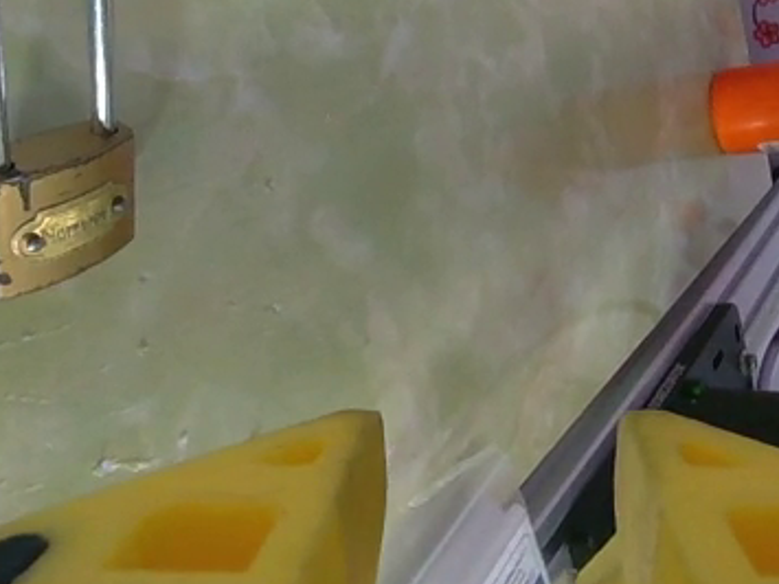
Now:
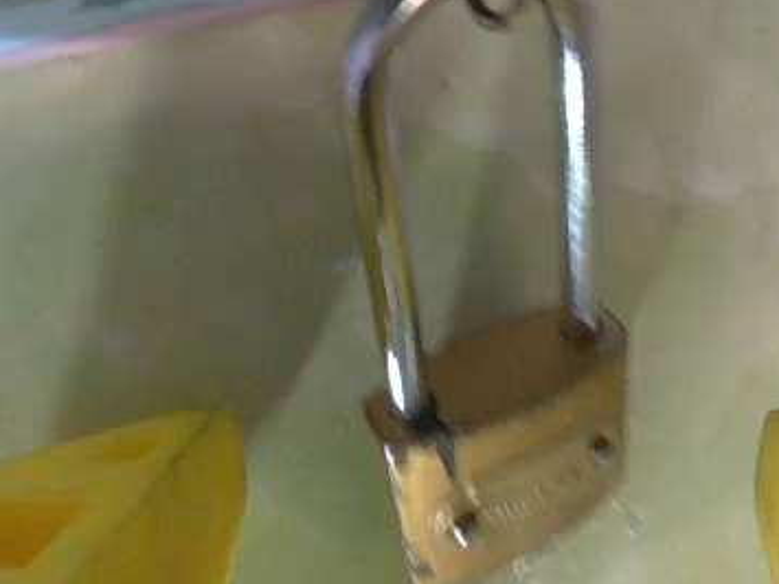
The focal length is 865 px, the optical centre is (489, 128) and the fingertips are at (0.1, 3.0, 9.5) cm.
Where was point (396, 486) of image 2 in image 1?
out of view
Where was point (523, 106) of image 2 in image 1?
[57, 12]
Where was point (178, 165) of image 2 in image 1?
out of view
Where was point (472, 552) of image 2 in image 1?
[38, 267]
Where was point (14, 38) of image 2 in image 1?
out of view
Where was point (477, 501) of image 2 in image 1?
[42, 229]
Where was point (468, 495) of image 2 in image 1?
[37, 223]
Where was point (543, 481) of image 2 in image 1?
[84, 218]
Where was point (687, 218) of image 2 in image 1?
[173, 91]
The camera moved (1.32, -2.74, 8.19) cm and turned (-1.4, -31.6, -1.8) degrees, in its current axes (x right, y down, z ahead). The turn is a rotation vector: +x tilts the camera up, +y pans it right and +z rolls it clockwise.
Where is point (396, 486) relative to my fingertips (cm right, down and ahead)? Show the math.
Same point in image 1: out of view, so can't triangulate
Depth: about 8.8 cm
Right of the camera = (x - centre x) * depth / focal length = (396 - 489) * 8.8 / 865 = -0.9 cm
Down from the camera = (y - centre y) * depth / focal length = (486 - 128) * 8.8 / 865 = 3.6 cm
Offset = (right, down, depth) - fingertips = (-0.9, 3.6, 8.8) - (0.1, 3.0, 9.5) = (-1.0, 0.6, -0.7) cm
Between the fingers? yes
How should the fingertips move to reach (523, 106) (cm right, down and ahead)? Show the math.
Same point in image 1: (57, 12)
Lens distortion: small
Without the rotation = (57, 12) rotated by (1.4, 31.6, 1.8) degrees = (569, -2)
Disparity in y = -2 - 106 = -108 px
Pixels from centre = -2 - 128 = -130 px
Depth = (focal length * move down - pixels from centre * move ahead) / disparity = (865 * (-2.74) - (-130) * 8.19) / (-108) = (-2370.1 - (-1064.7)) / (-108) = -1305.4 / (-108) = 12.1 cm
Right of the camera = (x - centre x) * depth / focal length = (523 - 489) * 12.1 / 865 = 0.5 cm
Down from the camera = (y - centre y) * depth / focal length = (106 - 128) * 12.1 / 865 = -0.3 cm
Offset = (right, down, depth) - fingertips = (0.5, -0.3, 12.1) - (0.1, 3.0, 9.5) = (0.4, -3.3, 2.6) cm
Between the fingers? no
